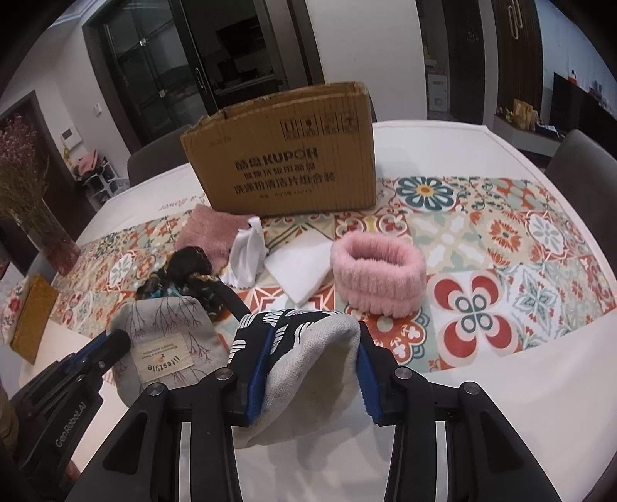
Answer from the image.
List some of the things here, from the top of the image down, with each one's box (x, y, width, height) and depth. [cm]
cardboard box: [427, 74, 21, 38]; 224.7 cm
cardboard box: [181, 83, 195, 133]; 24.0 cm
gray chair: [127, 126, 63, 61]; 65.2 cm
pink towel: [174, 204, 77, 71]; 29.7 cm
white square cloth: [264, 229, 69, 77]; 25.4 cm
pink fluffy headband: [330, 231, 96, 86]; 17.9 cm

